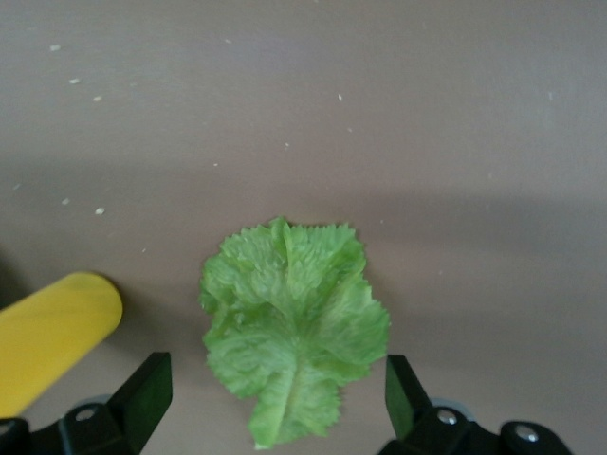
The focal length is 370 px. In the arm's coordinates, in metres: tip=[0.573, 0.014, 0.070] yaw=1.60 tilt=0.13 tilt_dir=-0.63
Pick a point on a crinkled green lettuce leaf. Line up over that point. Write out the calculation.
Crinkled green lettuce leaf: at (298, 331)
Spot straight below the gripper: (294, 306)
Offset right in the image: about 0.002 m
Offset up in the image: about -0.017 m
Image right, in the arm's axes = (cos(yaw), sin(yaw)) = (cos(1.60), sin(1.60)) = (-0.029, 1.000)
Image up, in the arm's axes = (-sin(yaw), cos(yaw)) = (-1.000, -0.029)
Move = offset right * image right + offset up * image up = 0.002 * (-0.029, 1.000) + (-0.017) * (-1.000, -0.029) = (0.017, 0.002) m
Goal = tip + move = (0.573, 0.014) + (0.017, 0.002) = (0.590, 0.016) m
Distance to move = sqrt(0.017^2 + 0.002^2) = 0.017 m
Lined up to begin with (within 0.02 m)? 0.017 < 0.02, so yes
